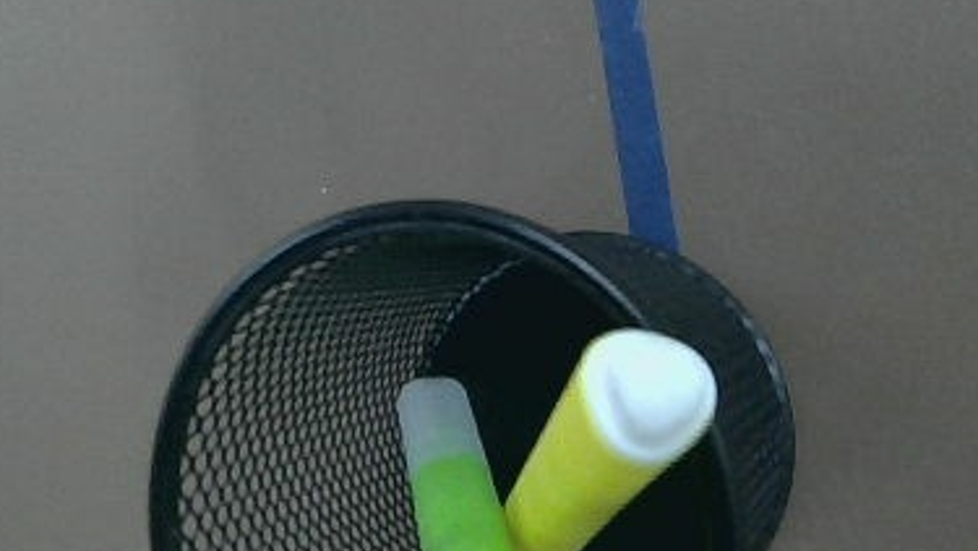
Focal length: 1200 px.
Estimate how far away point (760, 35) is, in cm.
25.4
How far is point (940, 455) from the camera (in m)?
0.233
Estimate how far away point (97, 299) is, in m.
0.313
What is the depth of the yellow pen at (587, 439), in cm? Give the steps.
True span ≈ 1.3 cm
Opposite edges: (555, 407), (640, 492)
Apparent span = √((640 − 555)² + (492 − 407)²) = 120 px
Depth = focal length × true span ÷ apparent span = 1200 × 1.3 ÷ 120 = 13.0 cm
